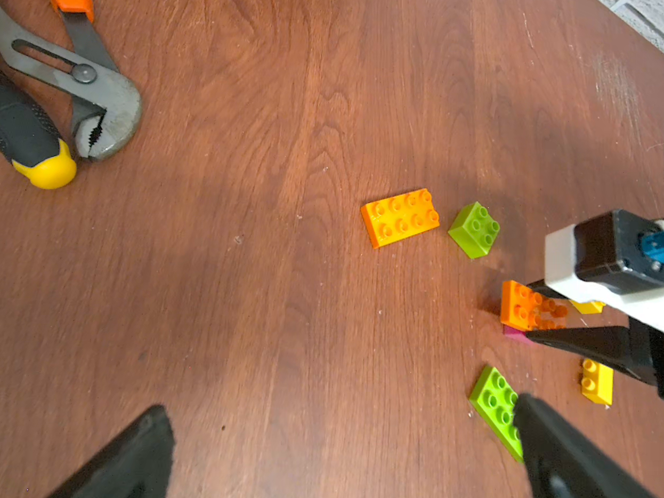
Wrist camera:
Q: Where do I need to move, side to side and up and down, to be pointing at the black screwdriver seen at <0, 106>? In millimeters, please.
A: Left by 170 mm, up by 51 mm.
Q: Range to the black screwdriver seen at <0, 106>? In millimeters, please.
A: About 175 mm.
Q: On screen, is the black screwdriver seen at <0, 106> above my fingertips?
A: Yes.
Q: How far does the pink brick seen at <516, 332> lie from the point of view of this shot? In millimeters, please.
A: About 305 mm.
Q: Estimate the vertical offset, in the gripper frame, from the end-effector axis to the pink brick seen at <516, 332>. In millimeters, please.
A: Down by 137 mm.
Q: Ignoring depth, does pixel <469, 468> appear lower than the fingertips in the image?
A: Yes.
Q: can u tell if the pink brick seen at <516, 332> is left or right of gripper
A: Right.
